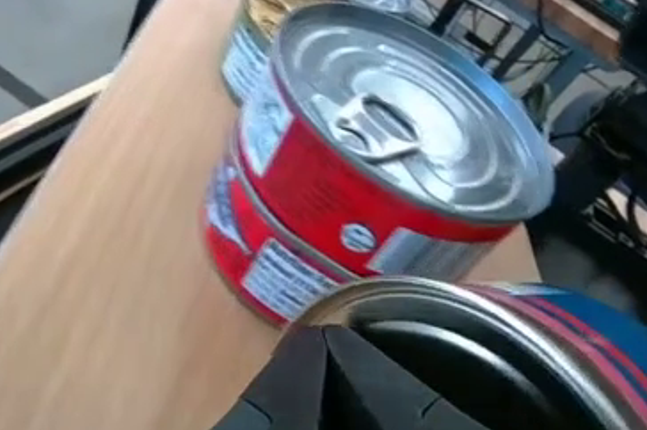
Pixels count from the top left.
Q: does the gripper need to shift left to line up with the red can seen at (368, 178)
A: nope
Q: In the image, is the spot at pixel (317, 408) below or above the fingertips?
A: below
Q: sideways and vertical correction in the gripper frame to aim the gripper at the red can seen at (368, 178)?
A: right by 12 mm; up by 26 mm
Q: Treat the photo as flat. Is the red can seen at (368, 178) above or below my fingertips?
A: above
